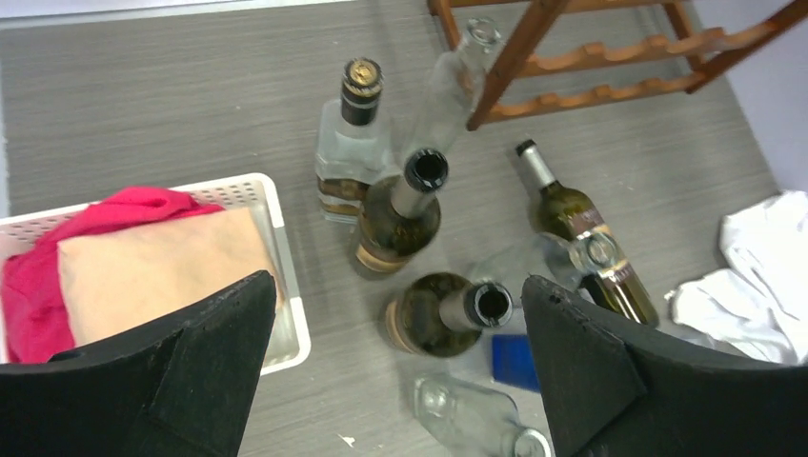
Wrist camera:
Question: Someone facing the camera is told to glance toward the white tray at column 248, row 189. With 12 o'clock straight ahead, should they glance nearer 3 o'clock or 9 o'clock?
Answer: 3 o'clock

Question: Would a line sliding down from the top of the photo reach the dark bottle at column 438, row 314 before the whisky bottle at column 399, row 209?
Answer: No

